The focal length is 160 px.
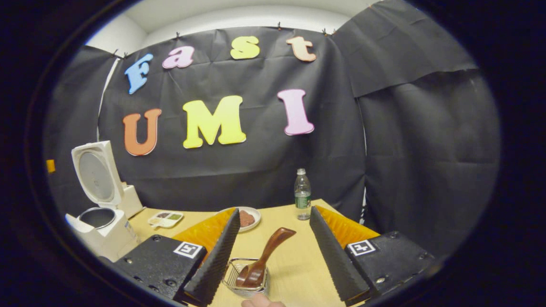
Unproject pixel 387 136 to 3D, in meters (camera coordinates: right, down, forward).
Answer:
(0.631, -0.100, 0.659)

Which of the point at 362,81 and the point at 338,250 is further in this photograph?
the point at 362,81

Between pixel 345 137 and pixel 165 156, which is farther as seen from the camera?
pixel 345 137

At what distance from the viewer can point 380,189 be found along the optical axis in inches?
28.93

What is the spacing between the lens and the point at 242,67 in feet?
2.529

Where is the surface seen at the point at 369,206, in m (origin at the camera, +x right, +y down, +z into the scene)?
(0.650, 0.409, 0.825)

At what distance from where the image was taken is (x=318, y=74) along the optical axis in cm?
79.6

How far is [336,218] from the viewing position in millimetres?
113

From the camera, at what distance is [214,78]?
2.469ft

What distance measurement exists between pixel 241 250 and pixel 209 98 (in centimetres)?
83.2

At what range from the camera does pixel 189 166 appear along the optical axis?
0.723 m

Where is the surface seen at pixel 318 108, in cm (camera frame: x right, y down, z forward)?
(26.8, -29.7, 83.2)

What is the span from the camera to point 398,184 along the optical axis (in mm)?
604

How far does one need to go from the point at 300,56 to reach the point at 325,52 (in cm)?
19.9

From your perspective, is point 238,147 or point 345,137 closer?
point 238,147

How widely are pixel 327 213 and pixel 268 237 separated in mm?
413

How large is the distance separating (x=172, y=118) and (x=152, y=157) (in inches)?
11.13

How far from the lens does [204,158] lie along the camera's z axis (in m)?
0.745

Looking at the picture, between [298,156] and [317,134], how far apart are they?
0.590 ft

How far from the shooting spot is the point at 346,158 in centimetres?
86.3

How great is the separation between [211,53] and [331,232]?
3.662 ft
